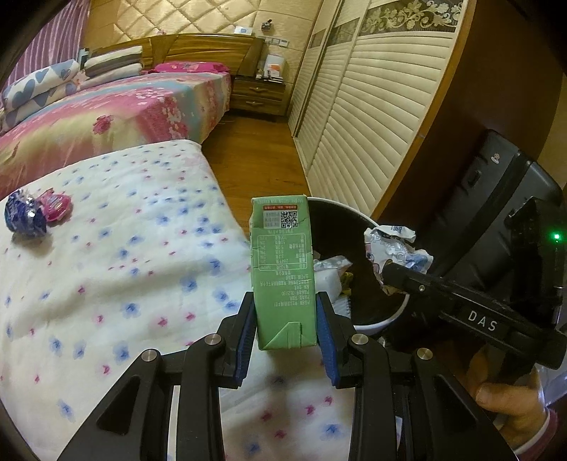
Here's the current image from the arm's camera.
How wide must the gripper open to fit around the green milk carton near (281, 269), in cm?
Roughly 3.1 cm.
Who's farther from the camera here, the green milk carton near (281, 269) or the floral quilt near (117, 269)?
The floral quilt.
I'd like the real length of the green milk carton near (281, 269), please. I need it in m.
Roughly 0.078 m.
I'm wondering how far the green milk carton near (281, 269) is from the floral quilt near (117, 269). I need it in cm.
Roughly 13.9 cm.
